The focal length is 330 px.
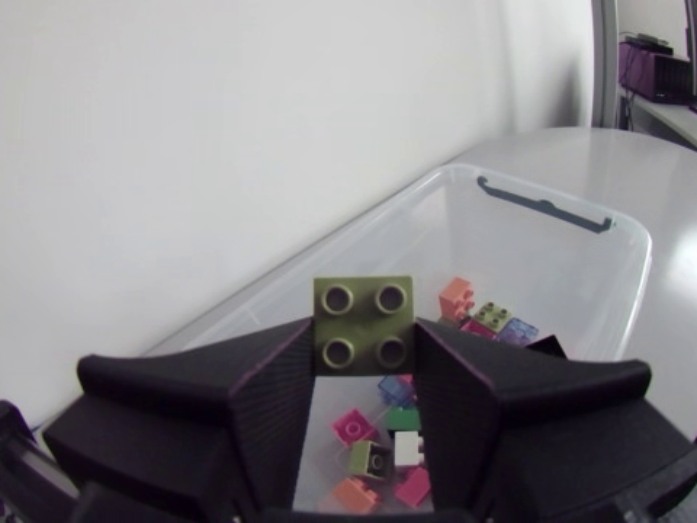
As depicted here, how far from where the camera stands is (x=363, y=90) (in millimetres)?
476

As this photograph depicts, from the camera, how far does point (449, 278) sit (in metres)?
0.321

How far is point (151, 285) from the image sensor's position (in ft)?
1.356

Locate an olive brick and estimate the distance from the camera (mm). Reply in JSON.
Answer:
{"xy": [363, 320], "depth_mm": 101}

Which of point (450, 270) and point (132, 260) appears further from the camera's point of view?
point (132, 260)

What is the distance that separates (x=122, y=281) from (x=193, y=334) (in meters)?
0.132

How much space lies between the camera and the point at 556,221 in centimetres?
21.9

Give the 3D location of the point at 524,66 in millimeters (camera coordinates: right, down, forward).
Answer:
(485, -532, 694)

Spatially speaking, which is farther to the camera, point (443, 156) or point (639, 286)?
point (443, 156)

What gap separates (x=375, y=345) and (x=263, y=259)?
0.437 m

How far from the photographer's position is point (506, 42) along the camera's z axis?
61.2 centimetres

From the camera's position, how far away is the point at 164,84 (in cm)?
31.1

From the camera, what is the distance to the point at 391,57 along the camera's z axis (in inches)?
18.54

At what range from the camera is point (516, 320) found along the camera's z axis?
290mm

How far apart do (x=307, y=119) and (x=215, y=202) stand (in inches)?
7.00

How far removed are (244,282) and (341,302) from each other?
436 mm

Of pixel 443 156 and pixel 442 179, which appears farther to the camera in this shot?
pixel 443 156

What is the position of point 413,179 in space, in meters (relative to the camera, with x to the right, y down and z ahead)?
(0.128, -0.162, 0.628)
